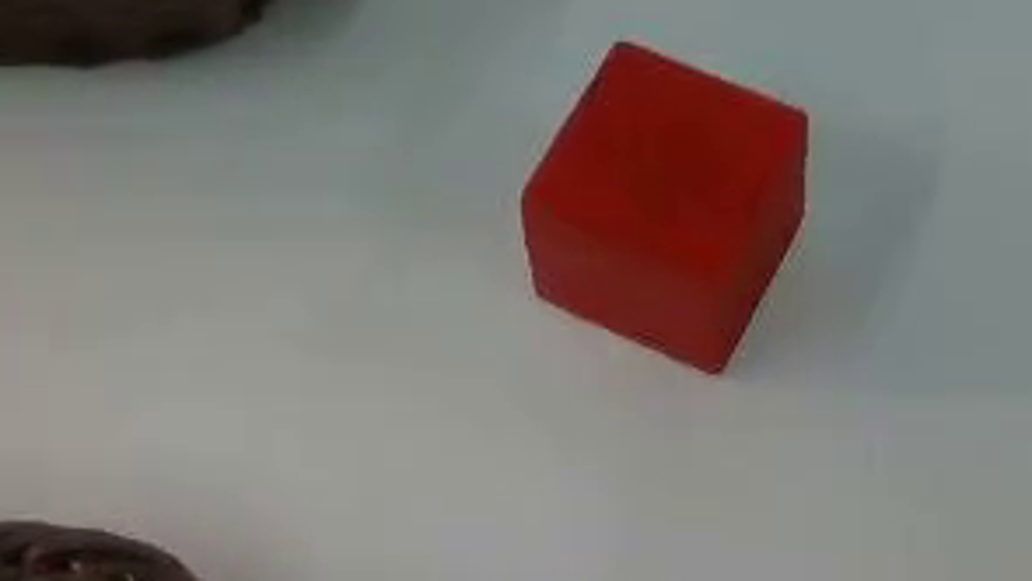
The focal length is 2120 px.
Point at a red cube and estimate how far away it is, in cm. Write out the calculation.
Position in the image: (662, 208)
Opposite edges: (608, 328), (719, 79)
Size in pixels = √((719 - 608)² + (328 - 79)²) = 273 px
True size ≈ 6.4 cm
Distance from the camera = focal length · true size / size in pixels = 2120 · 6.4 / 273 = 49.7 cm
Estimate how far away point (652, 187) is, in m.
0.469
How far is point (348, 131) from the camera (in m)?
0.533
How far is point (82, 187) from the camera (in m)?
0.524
